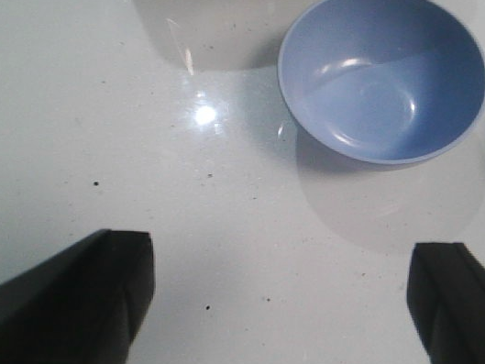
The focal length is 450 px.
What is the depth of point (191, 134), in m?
0.326
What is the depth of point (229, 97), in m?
0.339
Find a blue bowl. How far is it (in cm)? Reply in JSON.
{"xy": [382, 72], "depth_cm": 34.2}
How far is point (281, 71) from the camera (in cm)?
28.4
